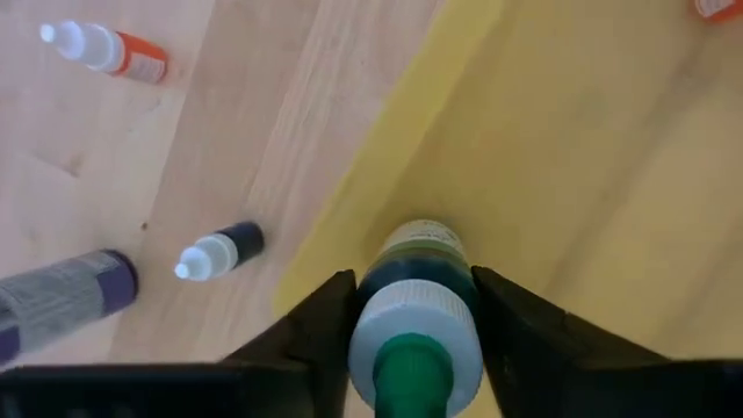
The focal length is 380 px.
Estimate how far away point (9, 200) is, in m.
0.210
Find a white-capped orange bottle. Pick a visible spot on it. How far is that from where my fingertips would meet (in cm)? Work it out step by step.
Where the fingertips would meet: pixel (409, 278), depth ≈ 11.0 cm
White-capped orange bottle: pixel (117, 53), depth ≈ 15.7 cm
Forward = object depth - fingertip depth = 15.7 - 11.0 = 4.7 cm
Right of the fingertips ≈ -11.8 cm
Down from the fingertips ≈ -8.6 cm
Total distance = √(forward² + right² + down²) = √(4.7² + (-11.8)² + (-8.6)²) = 15.3 cm
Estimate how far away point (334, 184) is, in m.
0.175
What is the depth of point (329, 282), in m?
0.095
